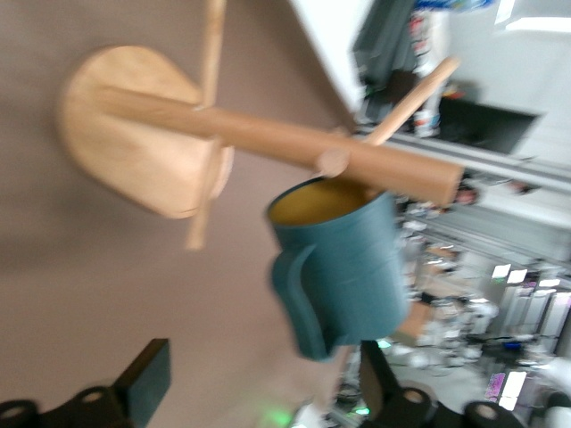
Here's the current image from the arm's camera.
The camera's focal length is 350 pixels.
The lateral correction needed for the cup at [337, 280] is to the right.
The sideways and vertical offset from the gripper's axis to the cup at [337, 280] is 3.9 centimeters right and 2.2 centimeters up.
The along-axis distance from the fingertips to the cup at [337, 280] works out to 4.2 centimeters.
